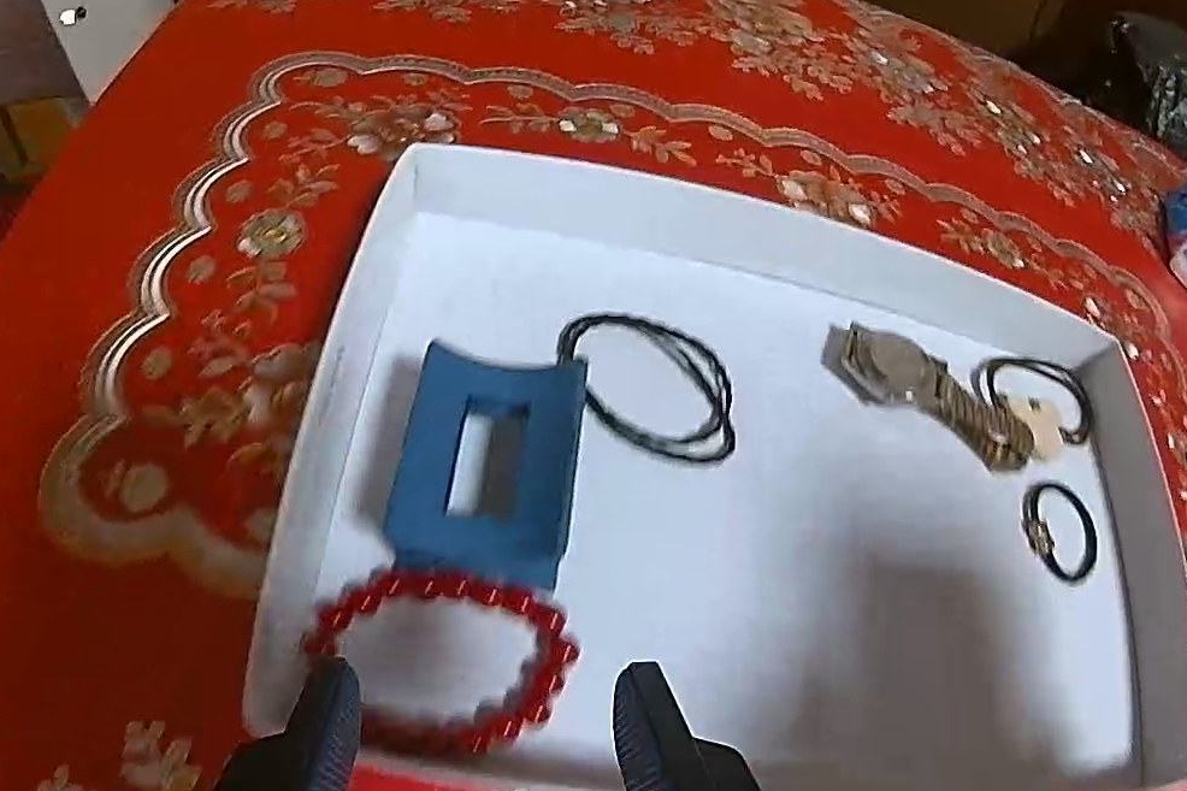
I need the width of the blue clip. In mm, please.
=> ~46 mm
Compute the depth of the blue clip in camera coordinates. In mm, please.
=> ~190 mm
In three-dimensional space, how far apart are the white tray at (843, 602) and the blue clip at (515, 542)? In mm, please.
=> ~113 mm
